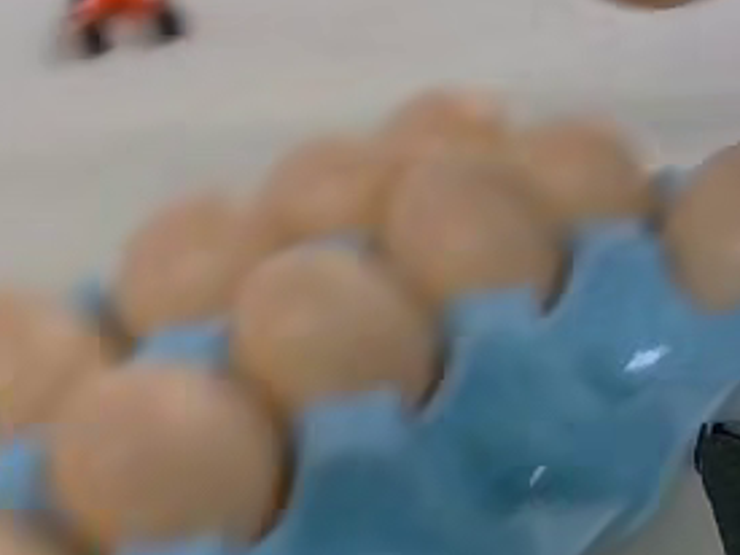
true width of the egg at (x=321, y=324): 42 millimetres
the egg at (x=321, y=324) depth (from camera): 208 millimetres
